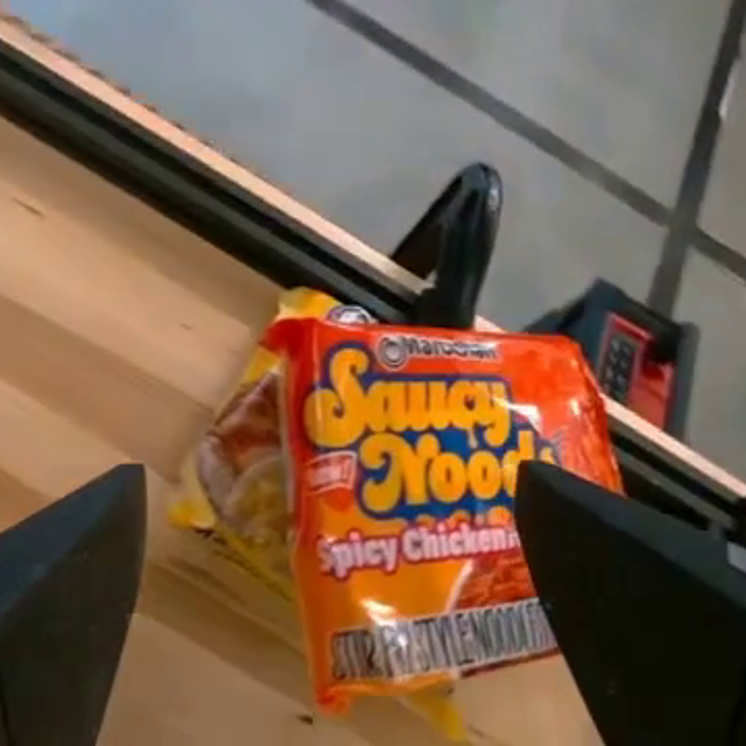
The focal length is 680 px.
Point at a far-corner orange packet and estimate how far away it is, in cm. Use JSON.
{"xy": [442, 508], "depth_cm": 20.1}
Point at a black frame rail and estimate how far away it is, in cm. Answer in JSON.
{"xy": [220, 208], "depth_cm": 28.2}
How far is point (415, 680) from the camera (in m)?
0.181
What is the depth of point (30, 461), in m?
0.237
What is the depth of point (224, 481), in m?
0.216
